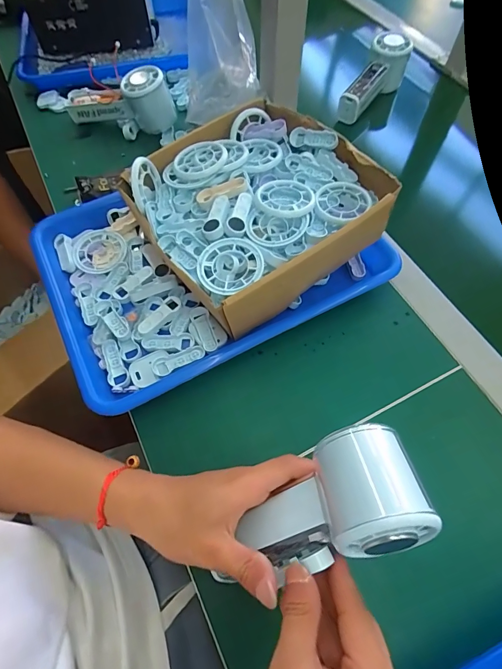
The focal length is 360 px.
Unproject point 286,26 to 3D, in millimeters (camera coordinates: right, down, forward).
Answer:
(40, -343, 405)

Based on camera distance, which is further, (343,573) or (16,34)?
(16,34)

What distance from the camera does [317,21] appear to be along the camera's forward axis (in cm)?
96.7

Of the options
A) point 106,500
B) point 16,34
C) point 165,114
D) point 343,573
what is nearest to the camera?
point 343,573

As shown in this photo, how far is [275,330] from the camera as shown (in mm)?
339

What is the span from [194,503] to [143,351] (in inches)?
6.53

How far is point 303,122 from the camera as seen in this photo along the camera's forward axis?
1.245 ft

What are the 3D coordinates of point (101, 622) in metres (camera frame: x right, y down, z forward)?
(-0.118, 0.228, 0.289)

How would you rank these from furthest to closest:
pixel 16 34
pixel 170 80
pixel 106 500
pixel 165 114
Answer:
pixel 16 34 > pixel 170 80 > pixel 165 114 > pixel 106 500

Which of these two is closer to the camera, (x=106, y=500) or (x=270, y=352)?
(x=106, y=500)

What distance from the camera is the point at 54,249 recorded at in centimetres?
41.5

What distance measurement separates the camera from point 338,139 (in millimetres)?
366

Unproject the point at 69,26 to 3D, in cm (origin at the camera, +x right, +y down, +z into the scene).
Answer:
(-28.7, -48.7, 57.7)

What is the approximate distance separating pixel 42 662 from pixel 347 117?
0.636 m

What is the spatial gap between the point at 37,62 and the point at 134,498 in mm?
703

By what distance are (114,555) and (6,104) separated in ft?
2.790

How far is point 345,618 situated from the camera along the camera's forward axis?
7.46 inches

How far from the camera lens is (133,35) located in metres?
0.594

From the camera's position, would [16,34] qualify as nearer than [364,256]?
No

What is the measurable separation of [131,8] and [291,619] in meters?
0.783

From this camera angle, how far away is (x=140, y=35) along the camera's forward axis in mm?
593

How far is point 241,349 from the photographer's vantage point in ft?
1.093

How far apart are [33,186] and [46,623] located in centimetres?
74.0
